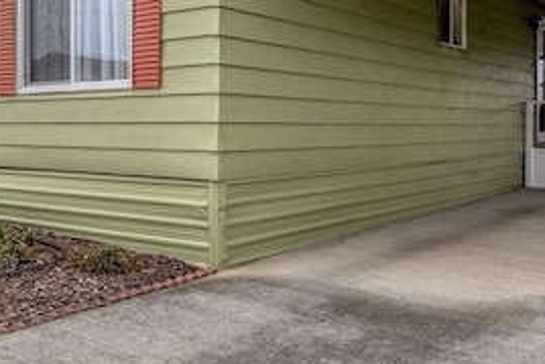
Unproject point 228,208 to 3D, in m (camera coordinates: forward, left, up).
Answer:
(4.97, 0.32, -0.18)

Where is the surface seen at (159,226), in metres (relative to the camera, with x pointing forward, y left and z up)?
(5.20, 0.86, -0.33)

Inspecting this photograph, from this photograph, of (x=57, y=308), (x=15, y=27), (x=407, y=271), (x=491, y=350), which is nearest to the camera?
(x=491, y=350)

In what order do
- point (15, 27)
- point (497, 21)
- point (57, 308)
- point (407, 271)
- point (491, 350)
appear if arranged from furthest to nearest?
point (497, 21) > point (15, 27) > point (407, 271) > point (57, 308) > point (491, 350)

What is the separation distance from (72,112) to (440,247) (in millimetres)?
3292

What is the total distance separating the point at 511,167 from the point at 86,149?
21.8ft

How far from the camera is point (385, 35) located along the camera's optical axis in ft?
22.0

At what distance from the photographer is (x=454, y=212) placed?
25.4ft

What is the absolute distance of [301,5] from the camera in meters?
5.47

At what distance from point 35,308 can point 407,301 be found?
86.4 inches

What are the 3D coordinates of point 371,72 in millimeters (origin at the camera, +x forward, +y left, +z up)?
(6507, -944, 1065)

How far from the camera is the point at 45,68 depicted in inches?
237

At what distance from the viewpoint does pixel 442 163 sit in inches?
315

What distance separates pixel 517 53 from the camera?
33.2 ft

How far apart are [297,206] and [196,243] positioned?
3.40 ft

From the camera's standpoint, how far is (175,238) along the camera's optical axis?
5103 mm

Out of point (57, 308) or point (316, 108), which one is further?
point (316, 108)

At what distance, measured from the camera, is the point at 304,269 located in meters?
4.97

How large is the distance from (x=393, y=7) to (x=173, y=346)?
4560 mm

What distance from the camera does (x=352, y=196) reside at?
6331 millimetres

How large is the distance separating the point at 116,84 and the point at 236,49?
1.14 m

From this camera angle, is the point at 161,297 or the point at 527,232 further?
the point at 527,232
